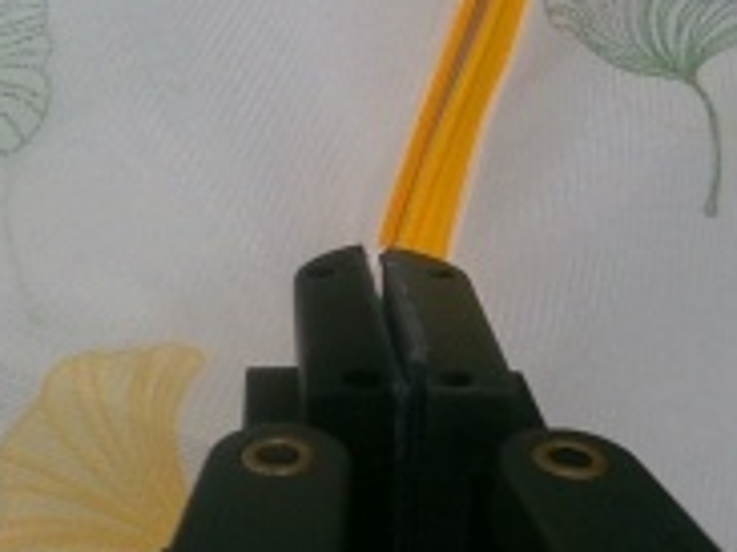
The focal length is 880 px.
Estimate depth: the point at column 195, row 421. I need it in inches. Answer in JSON. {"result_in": 5.0}
How far from the camera would you say the point at column 436, row 179 is in inches? Answer in JSON. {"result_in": 5.9}
Now find how far the point at column 702, row 493 is from the point at column 682, row 22. I need it in inches. Answer in JSON. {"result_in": 3.6}
